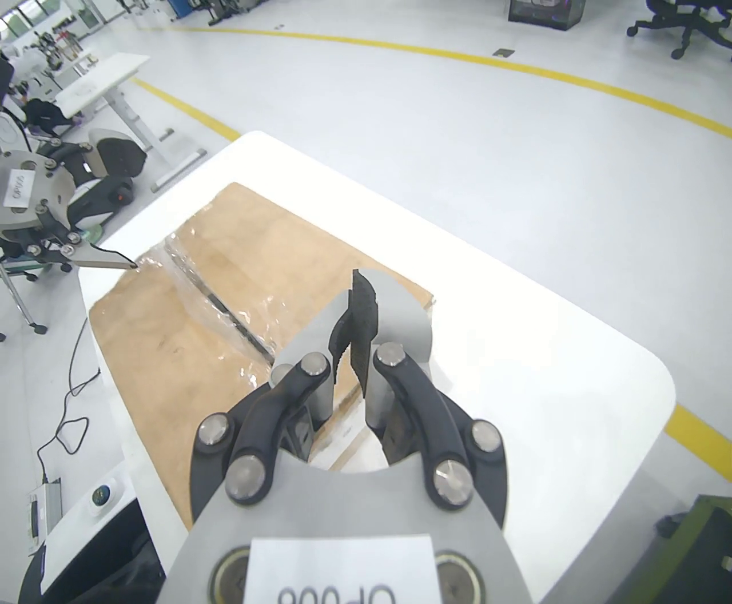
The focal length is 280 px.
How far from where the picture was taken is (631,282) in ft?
2.914

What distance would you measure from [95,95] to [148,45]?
437.7 cm

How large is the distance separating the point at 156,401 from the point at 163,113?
3402mm

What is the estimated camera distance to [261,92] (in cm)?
223.0

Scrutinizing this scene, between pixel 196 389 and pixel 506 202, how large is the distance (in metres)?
1.326

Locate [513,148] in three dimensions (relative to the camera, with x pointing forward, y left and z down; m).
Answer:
(1.301, -0.788, -0.708)

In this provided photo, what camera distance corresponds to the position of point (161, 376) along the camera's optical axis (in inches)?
9.59

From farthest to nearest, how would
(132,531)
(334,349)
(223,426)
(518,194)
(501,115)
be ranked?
1. (501,115)
2. (518,194)
3. (132,531)
4. (334,349)
5. (223,426)

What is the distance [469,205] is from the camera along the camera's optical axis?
1.215 metres

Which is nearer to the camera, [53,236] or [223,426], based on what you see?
[223,426]

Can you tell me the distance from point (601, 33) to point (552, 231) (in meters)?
1.849

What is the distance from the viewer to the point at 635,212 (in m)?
0.999

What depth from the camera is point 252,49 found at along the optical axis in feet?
9.244

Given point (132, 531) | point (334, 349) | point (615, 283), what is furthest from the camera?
point (615, 283)

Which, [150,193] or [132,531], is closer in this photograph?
[132,531]

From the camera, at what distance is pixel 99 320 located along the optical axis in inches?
11.87

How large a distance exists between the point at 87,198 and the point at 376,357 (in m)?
2.404

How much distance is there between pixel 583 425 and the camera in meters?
0.273

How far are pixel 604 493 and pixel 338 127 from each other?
1987mm

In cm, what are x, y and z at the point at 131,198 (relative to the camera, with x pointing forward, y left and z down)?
(189.0, 158.4, -66.4)

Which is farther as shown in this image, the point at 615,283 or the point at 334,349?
the point at 615,283

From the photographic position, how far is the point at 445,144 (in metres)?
1.431

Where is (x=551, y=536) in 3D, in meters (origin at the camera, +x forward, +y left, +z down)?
(0.237, -0.190, 0.235)
